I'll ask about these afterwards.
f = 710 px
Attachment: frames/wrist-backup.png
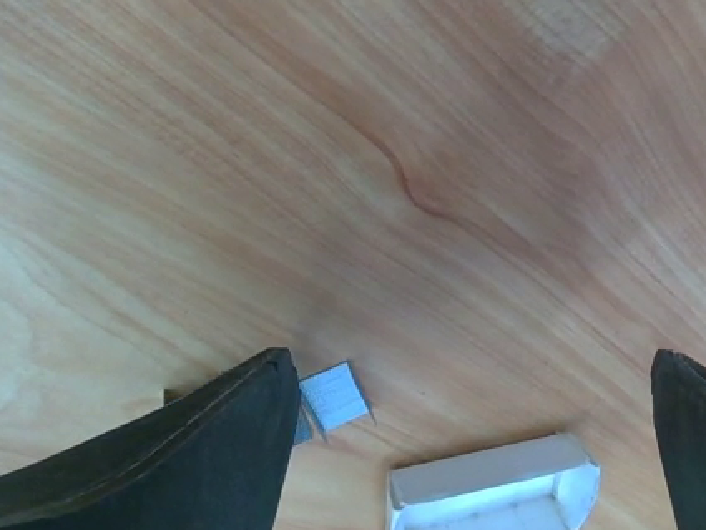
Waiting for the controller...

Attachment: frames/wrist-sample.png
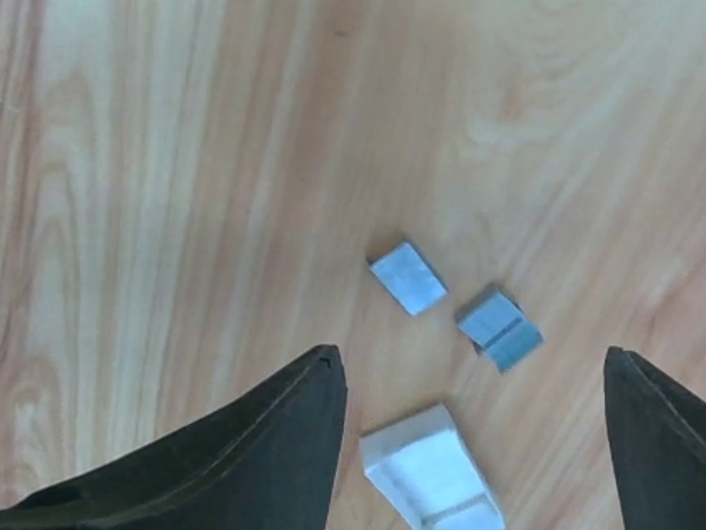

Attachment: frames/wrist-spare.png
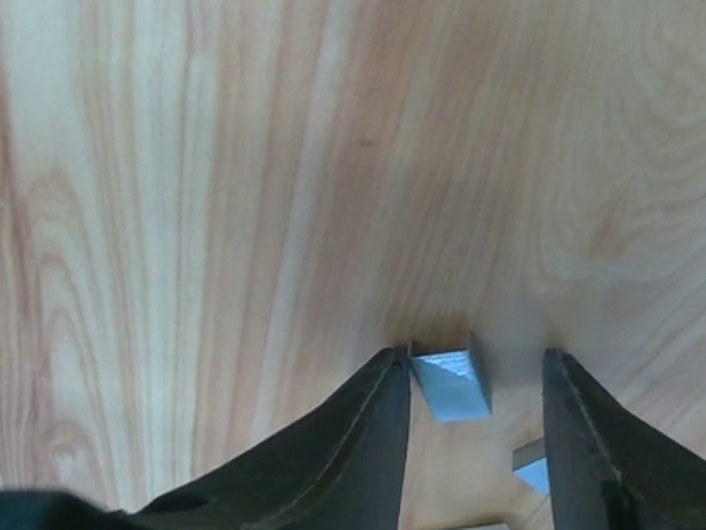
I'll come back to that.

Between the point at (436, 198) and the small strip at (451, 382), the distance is 4.3 centimeters.
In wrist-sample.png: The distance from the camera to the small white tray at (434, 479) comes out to 22.6 centimeters.
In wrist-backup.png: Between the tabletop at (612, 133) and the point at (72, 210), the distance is 10.8 centimeters.
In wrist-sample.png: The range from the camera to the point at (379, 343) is 20.9 centimeters.
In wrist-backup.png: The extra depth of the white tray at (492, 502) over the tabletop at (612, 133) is 4.2 centimeters.
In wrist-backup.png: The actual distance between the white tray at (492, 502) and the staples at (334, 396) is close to 6.0 centimeters.
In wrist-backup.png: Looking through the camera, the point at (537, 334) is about 17.5 centimeters away.
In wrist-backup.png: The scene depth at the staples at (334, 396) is 16.8 centimeters.
